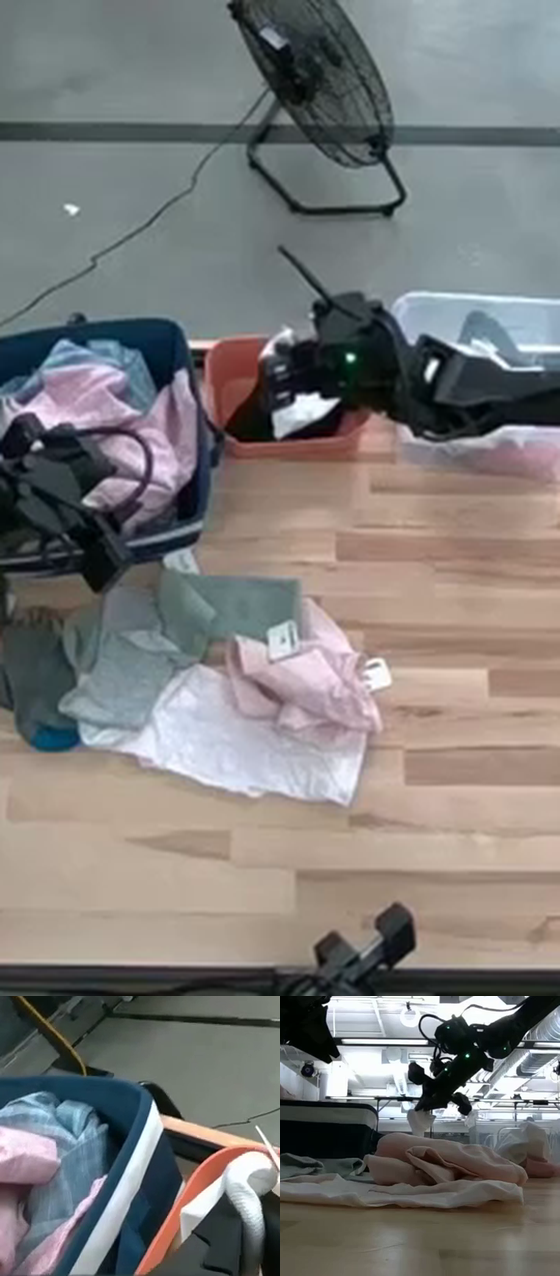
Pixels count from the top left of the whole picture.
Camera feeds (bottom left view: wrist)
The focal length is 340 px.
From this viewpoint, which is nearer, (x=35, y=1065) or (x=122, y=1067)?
(x=122, y=1067)

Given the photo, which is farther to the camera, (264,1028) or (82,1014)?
(82,1014)

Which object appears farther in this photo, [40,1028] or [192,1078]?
[40,1028]

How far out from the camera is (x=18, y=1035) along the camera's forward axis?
3.354 metres

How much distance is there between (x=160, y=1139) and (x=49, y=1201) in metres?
0.096

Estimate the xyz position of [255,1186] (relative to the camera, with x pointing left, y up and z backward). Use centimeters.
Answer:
(-3.3, -1.5, -9.3)

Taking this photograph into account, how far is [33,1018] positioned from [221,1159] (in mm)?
2094

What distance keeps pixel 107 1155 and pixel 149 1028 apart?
2.372 m

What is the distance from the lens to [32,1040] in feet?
11.044

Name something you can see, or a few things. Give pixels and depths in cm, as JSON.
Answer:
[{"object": "small white cloth", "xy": [251, 1190], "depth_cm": 8.9}]

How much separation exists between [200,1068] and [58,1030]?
1.649 m

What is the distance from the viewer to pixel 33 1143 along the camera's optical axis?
0.885 feet

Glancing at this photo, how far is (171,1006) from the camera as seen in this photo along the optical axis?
2.575 m

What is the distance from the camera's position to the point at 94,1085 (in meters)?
0.291

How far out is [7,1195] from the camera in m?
0.271

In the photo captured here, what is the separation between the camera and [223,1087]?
1.695 meters

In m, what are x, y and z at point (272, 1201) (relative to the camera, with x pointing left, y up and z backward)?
(-0.036, -0.018, -0.086)

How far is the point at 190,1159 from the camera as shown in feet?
1.144
